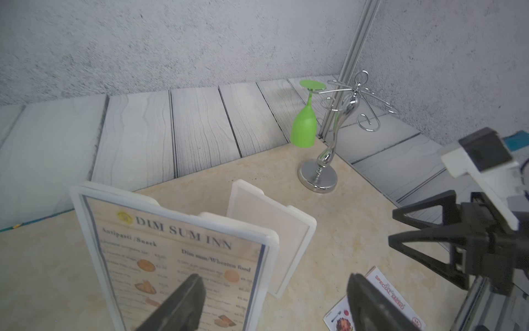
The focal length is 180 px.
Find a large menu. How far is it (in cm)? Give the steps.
Location: (177, 258)
Edges: (89, 252), (264, 298)
Span in pixels = sqrt((264 - 89)^2 + (298 - 252)^2) = 181 px
Physical span: about 21.7 cm
Depth = focal length * physical span / span in pixels = 180 * 21.7 / 181 = 21.6 cm
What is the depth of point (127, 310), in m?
0.27
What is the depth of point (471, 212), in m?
0.22
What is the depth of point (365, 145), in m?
0.76
